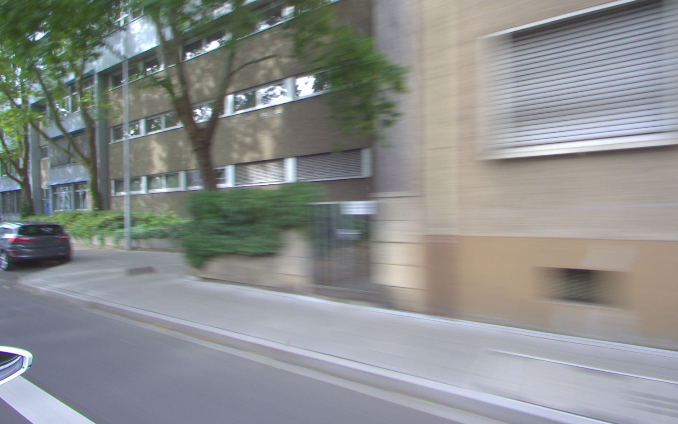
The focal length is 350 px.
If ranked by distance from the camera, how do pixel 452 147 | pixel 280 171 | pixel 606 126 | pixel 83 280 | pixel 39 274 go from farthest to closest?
pixel 280 171
pixel 39 274
pixel 83 280
pixel 452 147
pixel 606 126

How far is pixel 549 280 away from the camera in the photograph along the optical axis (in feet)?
13.2

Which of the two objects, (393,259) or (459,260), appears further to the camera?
(393,259)

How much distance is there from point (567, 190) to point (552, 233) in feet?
1.61

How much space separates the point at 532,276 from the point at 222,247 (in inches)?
208

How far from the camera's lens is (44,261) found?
12.5 m

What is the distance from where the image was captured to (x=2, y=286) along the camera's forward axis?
26.8 feet

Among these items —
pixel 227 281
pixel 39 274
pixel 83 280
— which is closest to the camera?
pixel 227 281

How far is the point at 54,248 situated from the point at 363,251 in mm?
9898

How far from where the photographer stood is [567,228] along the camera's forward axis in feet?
12.8

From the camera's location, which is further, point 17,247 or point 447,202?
point 17,247

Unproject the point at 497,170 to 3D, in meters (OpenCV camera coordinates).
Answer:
(1.95, -0.49, 4.28)

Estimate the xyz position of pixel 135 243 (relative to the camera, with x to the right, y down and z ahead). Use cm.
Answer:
(-843, 126, 1437)

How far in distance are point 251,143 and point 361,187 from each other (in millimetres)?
7041

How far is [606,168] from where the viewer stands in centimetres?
372

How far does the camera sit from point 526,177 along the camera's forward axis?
4.11 m

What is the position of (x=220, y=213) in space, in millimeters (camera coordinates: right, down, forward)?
(-2452, 41, 7156)

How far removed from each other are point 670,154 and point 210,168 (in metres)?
13.0

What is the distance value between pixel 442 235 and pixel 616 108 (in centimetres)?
226

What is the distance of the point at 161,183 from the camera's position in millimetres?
23269

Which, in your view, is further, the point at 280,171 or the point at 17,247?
the point at 280,171

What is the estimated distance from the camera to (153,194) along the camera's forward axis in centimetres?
2328

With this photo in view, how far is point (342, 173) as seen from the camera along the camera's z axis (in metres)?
15.5
